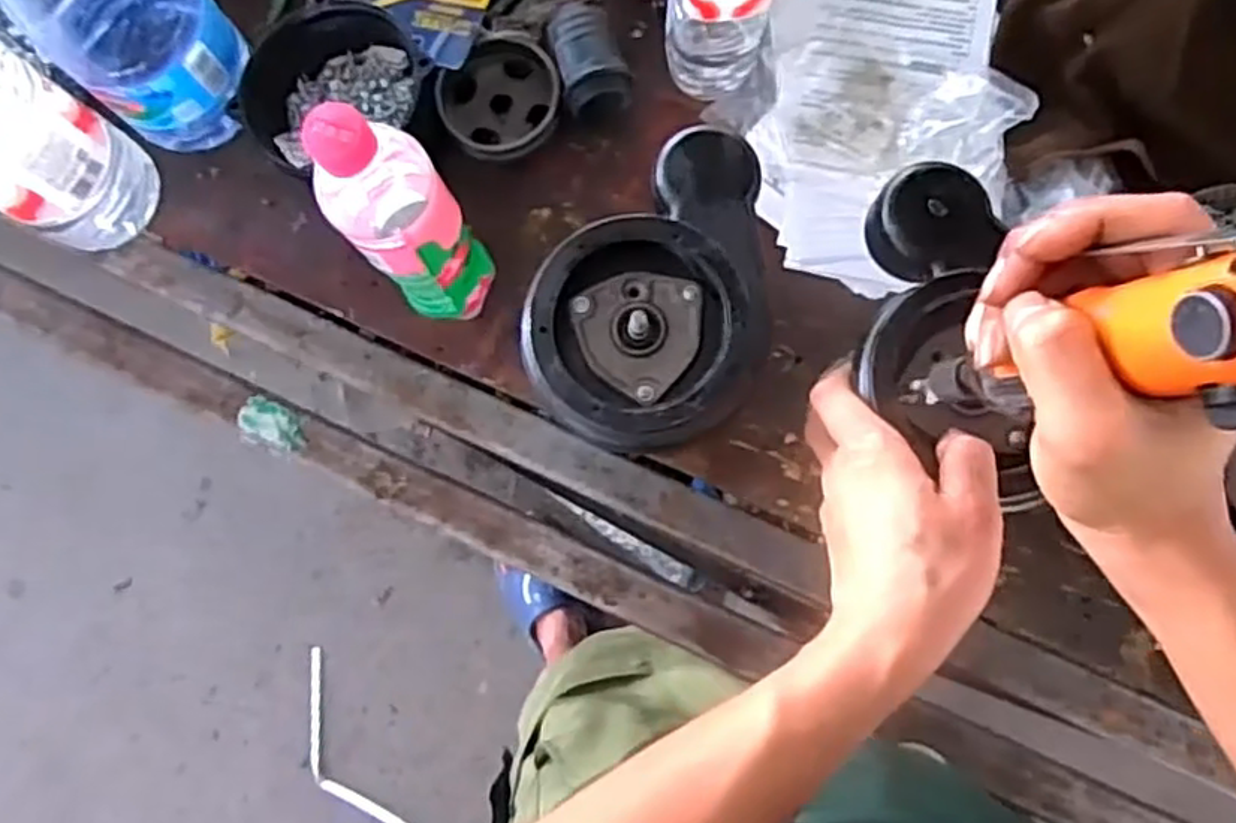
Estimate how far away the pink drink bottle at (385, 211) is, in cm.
51.6
